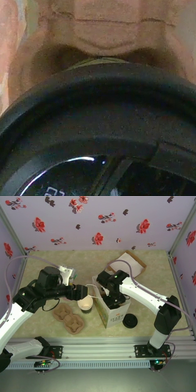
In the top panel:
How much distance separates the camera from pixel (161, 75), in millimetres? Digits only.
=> 92
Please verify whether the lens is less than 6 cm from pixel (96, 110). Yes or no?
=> no
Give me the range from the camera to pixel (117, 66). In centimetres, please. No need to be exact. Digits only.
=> 9
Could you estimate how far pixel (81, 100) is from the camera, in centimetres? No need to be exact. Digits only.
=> 9
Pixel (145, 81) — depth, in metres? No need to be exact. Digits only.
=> 0.09
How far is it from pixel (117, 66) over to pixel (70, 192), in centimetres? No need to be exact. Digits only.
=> 4
